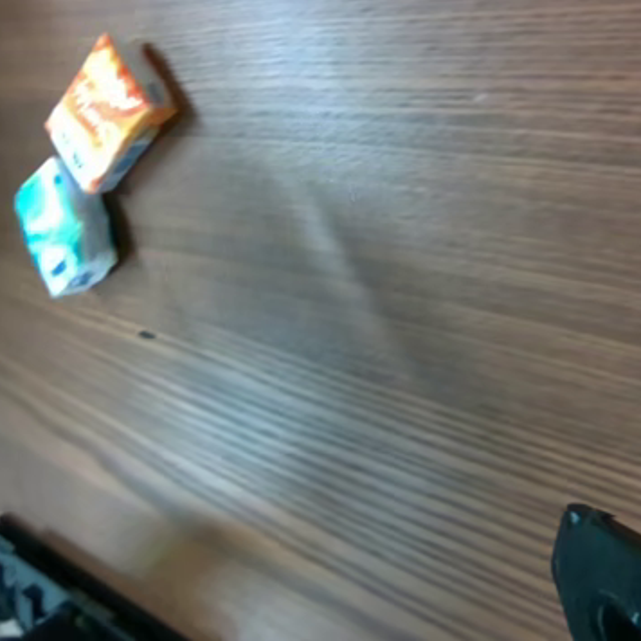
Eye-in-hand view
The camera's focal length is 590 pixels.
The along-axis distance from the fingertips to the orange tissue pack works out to 252 millimetres.
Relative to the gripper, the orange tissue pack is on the left.
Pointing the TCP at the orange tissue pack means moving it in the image up.
